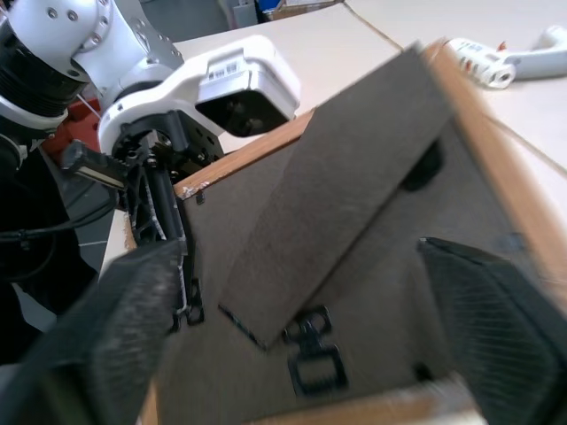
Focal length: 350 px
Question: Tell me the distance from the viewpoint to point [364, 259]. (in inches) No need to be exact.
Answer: 4 in

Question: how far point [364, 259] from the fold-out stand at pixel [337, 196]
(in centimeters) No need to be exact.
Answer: 2 cm

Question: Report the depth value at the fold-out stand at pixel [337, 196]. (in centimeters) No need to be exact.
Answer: 12 cm

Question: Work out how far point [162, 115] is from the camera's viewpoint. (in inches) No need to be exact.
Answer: 7 in

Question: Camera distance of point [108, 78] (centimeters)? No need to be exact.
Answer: 20 cm

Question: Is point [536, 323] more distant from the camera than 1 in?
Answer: yes

